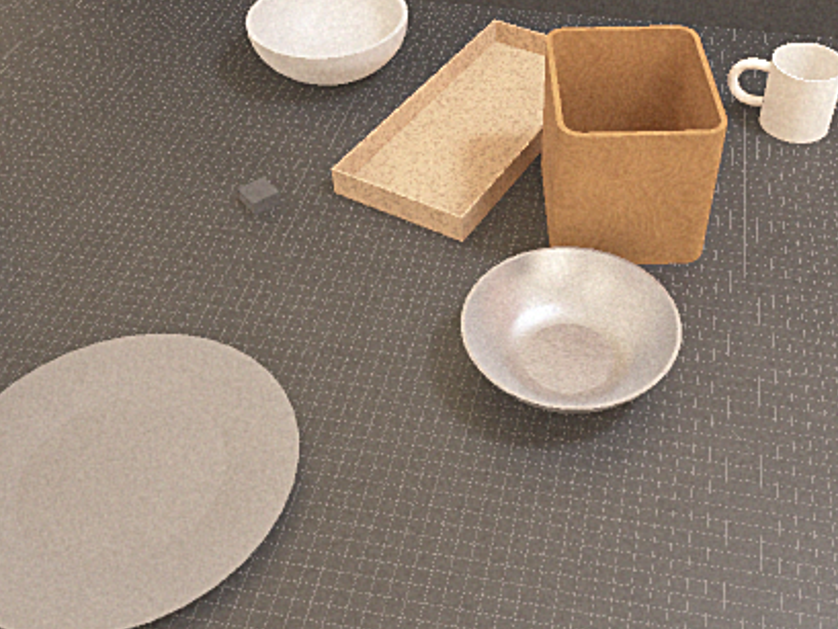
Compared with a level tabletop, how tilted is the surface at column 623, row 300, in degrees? about 48 degrees
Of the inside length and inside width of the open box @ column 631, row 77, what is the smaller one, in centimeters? about 13 cm
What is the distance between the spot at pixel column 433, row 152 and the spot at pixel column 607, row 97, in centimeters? about 18 cm
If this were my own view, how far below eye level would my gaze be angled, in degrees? about 47 degrees
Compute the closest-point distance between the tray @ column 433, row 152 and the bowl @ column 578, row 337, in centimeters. about 8 cm
